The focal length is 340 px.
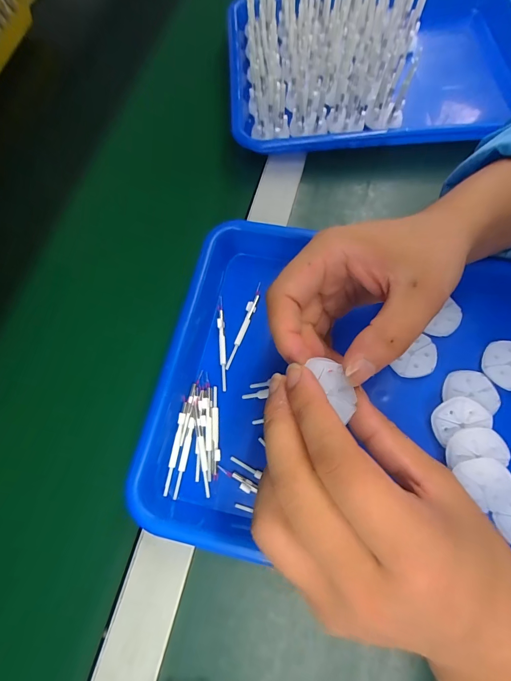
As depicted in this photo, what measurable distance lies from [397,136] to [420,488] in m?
0.32

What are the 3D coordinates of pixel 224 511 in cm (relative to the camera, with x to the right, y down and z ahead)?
(-2.2, 12.1, 24.1)

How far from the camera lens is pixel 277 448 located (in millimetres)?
152

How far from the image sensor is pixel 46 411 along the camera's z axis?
29.01 inches

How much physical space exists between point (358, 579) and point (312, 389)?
75 millimetres

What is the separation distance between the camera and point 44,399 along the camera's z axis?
74.1 centimetres

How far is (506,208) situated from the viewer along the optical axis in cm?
21.6

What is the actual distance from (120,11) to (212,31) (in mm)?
337

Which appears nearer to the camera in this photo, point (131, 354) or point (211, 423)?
point (211, 423)

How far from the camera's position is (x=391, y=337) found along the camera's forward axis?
0.17m

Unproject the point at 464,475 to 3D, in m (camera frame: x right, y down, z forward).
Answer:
(0.141, 0.090, 0.228)

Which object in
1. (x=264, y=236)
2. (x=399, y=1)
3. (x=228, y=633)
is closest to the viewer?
(x=228, y=633)

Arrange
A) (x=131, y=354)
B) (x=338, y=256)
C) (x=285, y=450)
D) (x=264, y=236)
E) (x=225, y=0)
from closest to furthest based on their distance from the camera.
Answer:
1. (x=285, y=450)
2. (x=338, y=256)
3. (x=264, y=236)
4. (x=131, y=354)
5. (x=225, y=0)

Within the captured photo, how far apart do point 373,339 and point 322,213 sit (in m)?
0.20

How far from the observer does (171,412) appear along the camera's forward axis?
26.1 cm

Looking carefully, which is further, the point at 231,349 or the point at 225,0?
the point at 225,0

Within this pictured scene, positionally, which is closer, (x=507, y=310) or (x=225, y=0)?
(x=507, y=310)

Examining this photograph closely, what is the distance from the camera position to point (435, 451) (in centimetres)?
25.0

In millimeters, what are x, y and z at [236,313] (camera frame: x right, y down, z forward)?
(-16, -23, 289)

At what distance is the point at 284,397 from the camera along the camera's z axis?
6.48 inches

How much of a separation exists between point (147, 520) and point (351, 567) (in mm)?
141

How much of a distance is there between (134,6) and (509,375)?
1.70m

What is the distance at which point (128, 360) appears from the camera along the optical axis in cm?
82.5
